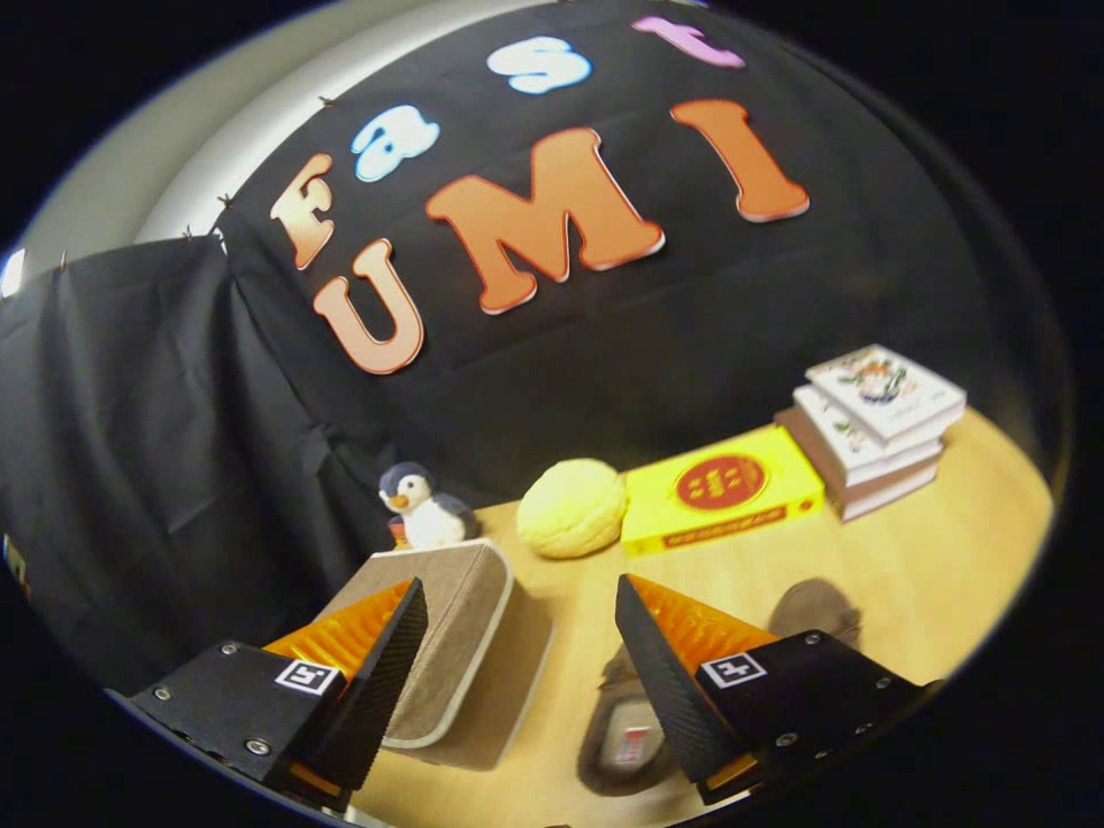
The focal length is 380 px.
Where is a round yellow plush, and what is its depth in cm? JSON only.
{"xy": [569, 515], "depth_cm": 48.2}
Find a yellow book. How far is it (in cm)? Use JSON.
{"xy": [743, 484], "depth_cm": 44.1}
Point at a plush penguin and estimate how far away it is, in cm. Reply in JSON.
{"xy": [442, 521], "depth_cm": 62.6}
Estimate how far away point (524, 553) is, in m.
0.586
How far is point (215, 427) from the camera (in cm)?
76.9
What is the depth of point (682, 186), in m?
0.473
